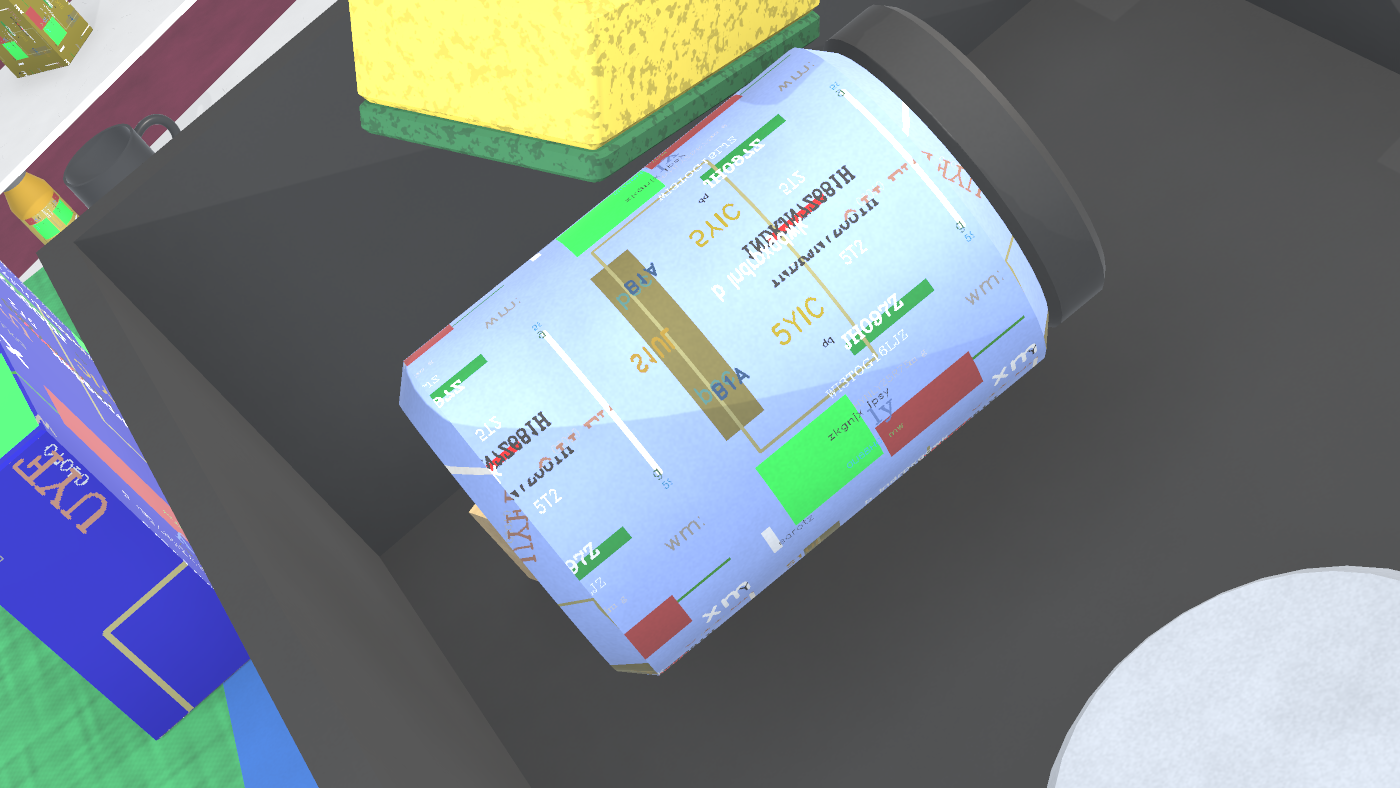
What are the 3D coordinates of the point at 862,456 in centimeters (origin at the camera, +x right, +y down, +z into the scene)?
(3.1, 1.2, 46.4)

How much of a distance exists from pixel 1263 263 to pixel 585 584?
0.165 metres

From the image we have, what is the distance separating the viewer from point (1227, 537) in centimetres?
46.6

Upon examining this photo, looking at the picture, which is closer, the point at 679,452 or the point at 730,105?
the point at 679,452

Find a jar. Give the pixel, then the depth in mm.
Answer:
[757,334], 449 mm

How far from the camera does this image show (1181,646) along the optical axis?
40.8cm

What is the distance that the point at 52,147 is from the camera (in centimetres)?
302.6

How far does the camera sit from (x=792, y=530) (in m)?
0.466

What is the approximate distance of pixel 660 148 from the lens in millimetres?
591

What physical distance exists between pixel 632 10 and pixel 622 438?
0.256 feet

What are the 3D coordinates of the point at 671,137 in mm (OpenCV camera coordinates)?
(-7, -62, 591)

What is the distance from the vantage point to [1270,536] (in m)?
0.461

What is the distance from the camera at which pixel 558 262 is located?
46.8 centimetres

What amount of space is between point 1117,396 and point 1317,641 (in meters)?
0.121

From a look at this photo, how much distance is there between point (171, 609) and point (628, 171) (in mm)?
155

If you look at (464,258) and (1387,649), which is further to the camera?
(464,258)

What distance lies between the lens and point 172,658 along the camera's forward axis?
600mm

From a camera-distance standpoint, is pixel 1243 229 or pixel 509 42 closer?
pixel 509 42
